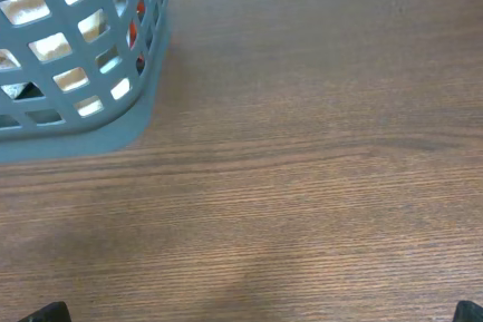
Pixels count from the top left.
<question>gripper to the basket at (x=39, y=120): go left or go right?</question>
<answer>My answer: left.</answer>
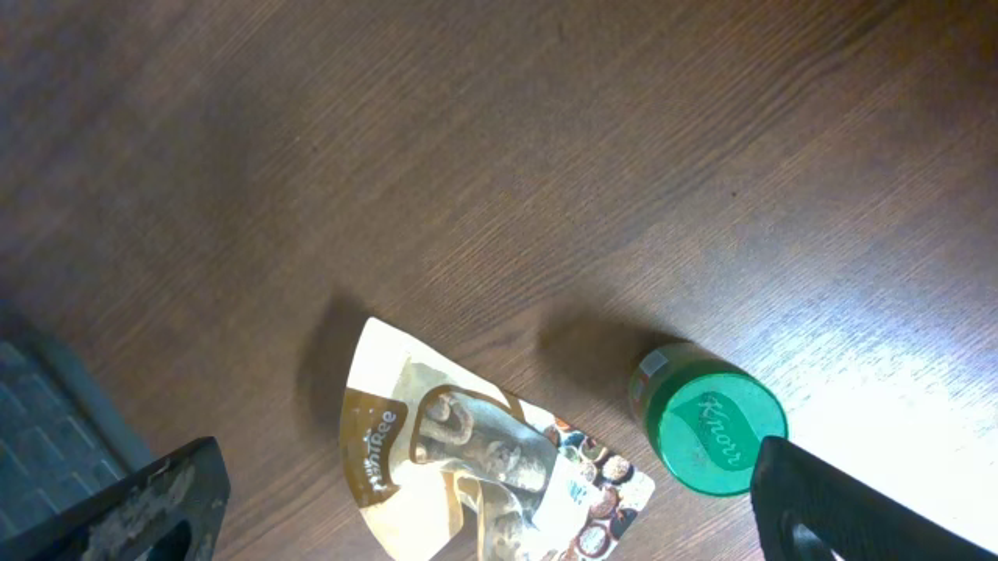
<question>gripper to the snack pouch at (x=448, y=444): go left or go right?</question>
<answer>My answer: left.</answer>
